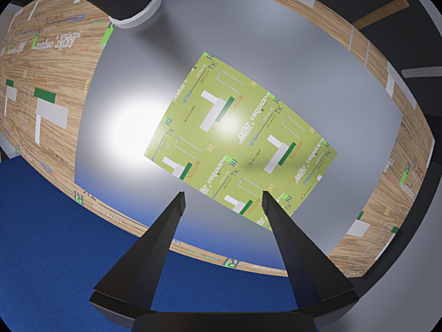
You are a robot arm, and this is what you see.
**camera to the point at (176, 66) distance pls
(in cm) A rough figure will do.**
19 centimeters

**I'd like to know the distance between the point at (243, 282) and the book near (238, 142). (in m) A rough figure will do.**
0.62 meters

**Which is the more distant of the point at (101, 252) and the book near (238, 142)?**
the point at (101, 252)

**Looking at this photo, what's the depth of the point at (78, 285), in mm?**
268 millimeters

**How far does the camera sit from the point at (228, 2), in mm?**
160 millimeters

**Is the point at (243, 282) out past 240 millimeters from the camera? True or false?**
true

